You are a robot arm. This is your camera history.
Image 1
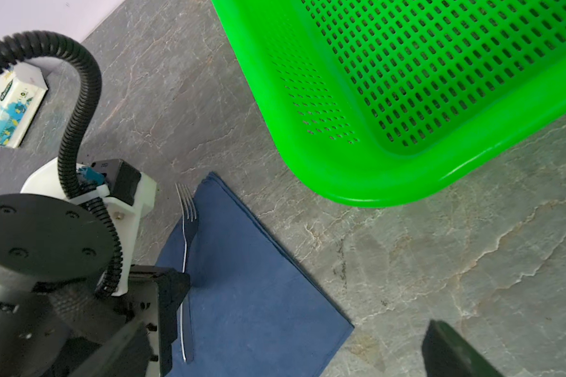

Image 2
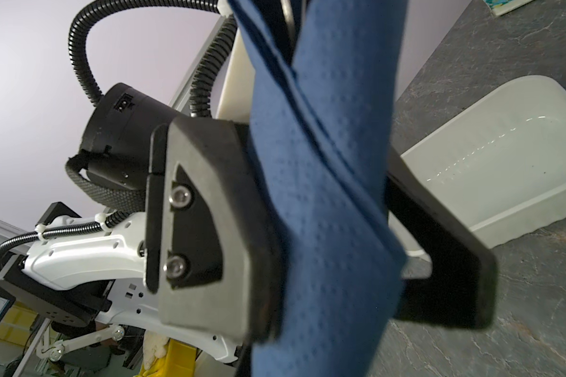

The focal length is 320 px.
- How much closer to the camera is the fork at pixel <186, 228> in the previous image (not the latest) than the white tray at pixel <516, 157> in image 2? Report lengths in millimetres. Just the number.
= 63
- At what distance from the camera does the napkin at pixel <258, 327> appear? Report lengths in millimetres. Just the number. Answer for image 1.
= 283
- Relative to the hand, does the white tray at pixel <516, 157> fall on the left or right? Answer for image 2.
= right
